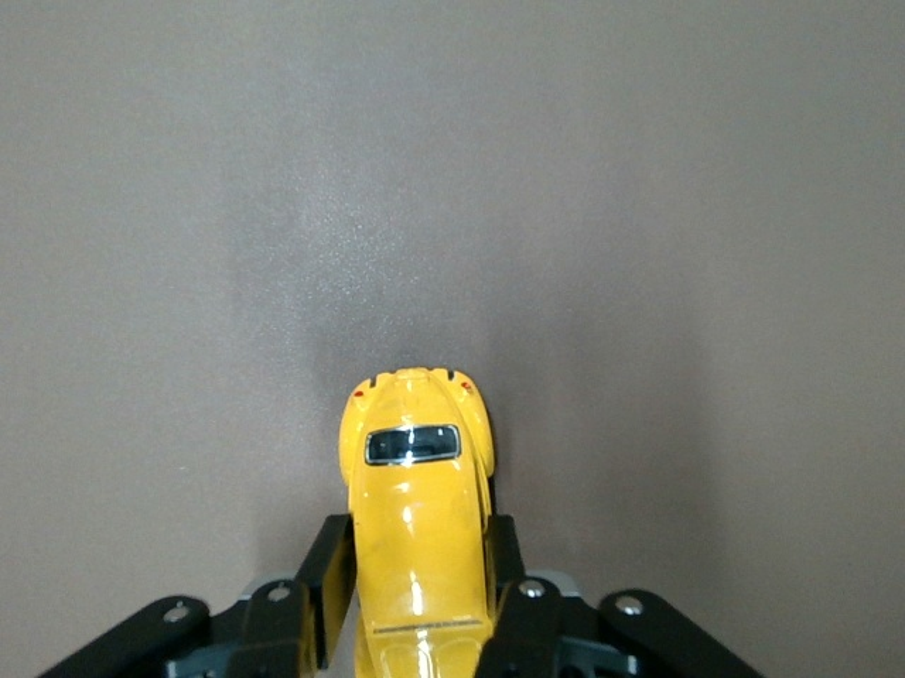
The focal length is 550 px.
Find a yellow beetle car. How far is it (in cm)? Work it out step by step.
Position in the image: (416, 444)
Opposite edges: (354, 522), (485, 522)
Span in the image = 485 − 354 = 131 px
Actual span ≈ 3.7 cm
Depth = focal length × actual span ÷ span in the image = 550 × 3.7 ÷ 131 = 15.5 cm
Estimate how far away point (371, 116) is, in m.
0.187
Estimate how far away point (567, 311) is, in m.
0.186
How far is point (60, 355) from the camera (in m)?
0.182
